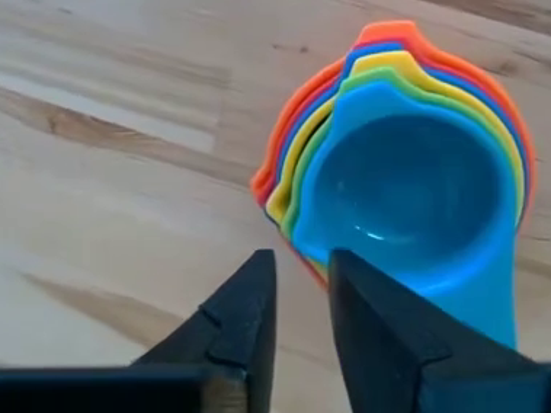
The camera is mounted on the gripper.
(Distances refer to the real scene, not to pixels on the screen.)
Distance between the point at (25,9) and the point at (388,343) please about 227 mm
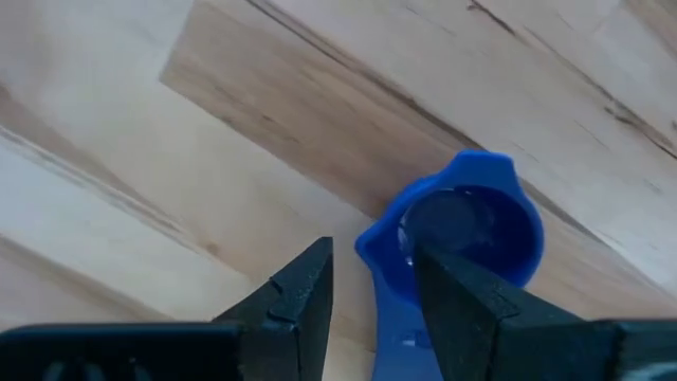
Distance between the blue measuring cup located at (472,229) and the point at (205,33) please about 113 mm
